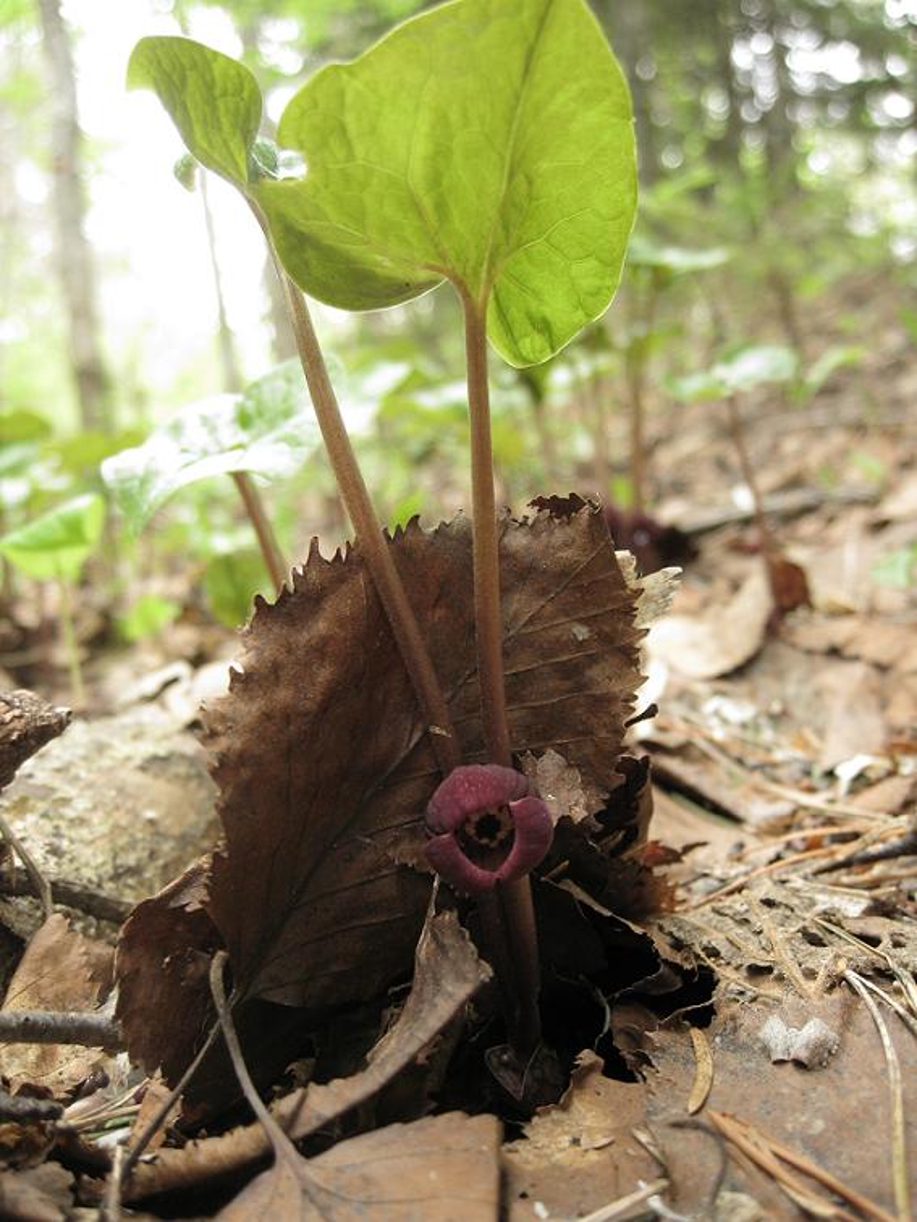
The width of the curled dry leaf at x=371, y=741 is 5 centimetres.
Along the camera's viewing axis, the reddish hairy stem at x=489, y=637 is 16 centimetres out.
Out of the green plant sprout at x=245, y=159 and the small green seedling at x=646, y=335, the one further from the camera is the small green seedling.
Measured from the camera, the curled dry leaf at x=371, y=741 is 17 centimetres away.
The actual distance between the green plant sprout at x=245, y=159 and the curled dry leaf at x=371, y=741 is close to 7 centimetres.
